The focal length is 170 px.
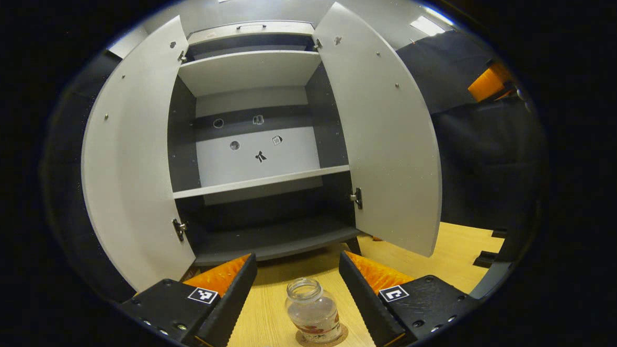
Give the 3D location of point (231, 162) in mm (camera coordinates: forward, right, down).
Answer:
(538, -268, -47)

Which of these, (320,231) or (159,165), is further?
(320,231)

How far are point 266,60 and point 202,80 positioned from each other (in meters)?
0.234

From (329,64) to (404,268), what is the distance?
663mm

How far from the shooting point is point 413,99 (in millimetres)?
189

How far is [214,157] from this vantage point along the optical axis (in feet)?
1.699

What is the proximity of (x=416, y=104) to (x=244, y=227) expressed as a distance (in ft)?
1.958

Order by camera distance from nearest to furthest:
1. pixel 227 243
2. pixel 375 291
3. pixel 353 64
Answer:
1. pixel 375 291
2. pixel 353 64
3. pixel 227 243

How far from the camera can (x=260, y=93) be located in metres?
0.585

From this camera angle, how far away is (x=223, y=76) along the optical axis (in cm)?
42.5

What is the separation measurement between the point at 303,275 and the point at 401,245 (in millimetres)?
275

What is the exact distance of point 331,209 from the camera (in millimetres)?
570

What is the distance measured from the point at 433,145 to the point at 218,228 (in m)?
0.639

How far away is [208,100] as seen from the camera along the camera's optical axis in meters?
0.513

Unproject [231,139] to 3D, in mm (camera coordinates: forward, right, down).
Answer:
(542, -271, -142)

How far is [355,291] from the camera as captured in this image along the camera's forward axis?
88 mm

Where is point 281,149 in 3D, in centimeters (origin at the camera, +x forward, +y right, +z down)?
(60.2, -10.0, -10.2)

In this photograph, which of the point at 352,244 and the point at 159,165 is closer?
the point at 159,165

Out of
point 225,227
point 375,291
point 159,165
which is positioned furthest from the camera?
point 225,227

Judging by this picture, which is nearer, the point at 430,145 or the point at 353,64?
the point at 430,145

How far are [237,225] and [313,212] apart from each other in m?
0.288

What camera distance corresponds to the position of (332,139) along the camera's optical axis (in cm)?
49.0

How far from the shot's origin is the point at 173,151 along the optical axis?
30.9cm
